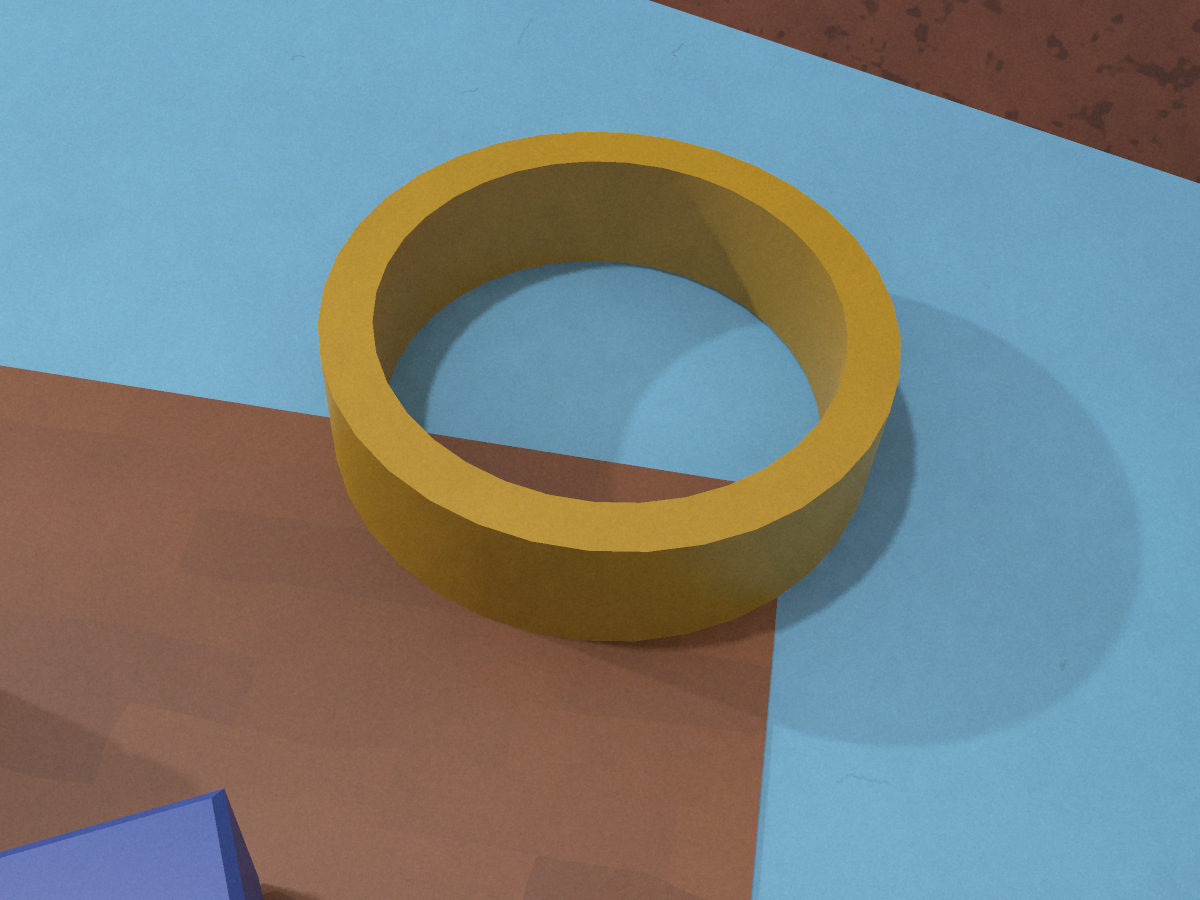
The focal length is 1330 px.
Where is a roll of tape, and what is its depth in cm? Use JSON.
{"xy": [630, 221], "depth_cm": 24.8}
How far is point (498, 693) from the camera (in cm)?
19.7
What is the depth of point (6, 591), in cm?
20.3
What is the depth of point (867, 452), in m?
0.20
